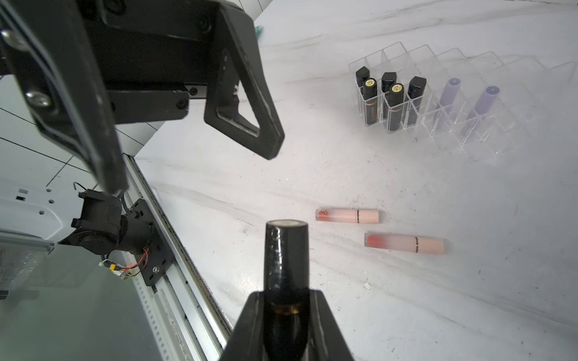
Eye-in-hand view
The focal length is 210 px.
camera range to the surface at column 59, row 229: 321 mm
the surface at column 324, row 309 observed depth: 81 mm
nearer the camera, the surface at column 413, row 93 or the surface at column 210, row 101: The surface at column 210, row 101
